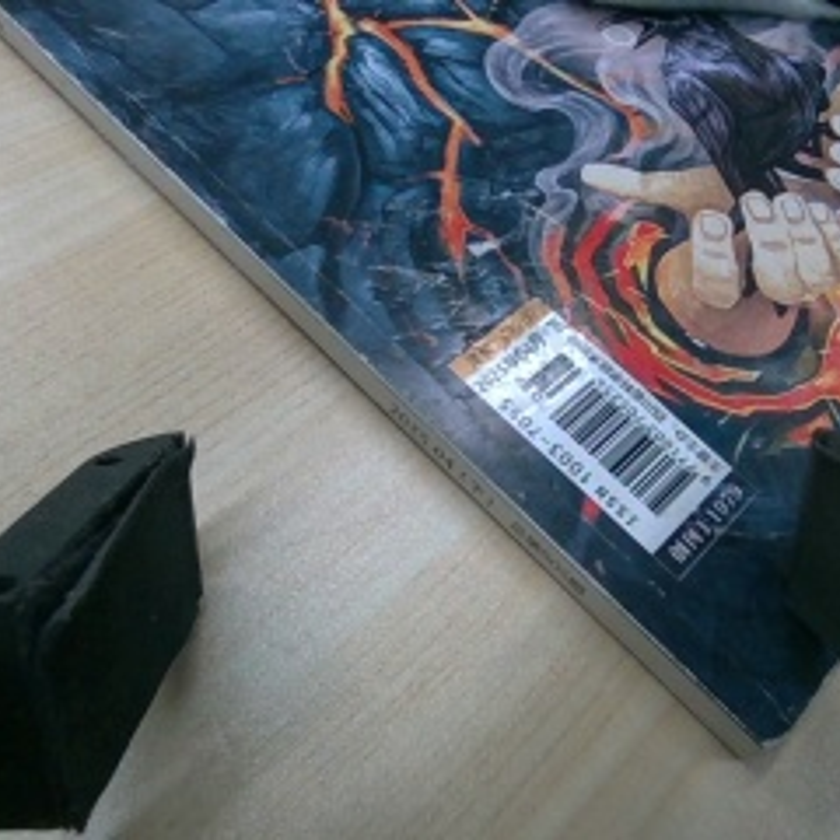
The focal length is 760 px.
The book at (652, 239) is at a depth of thirteen centimetres.
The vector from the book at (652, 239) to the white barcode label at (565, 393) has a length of four centimetres.
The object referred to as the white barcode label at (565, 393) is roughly four centimetres long.
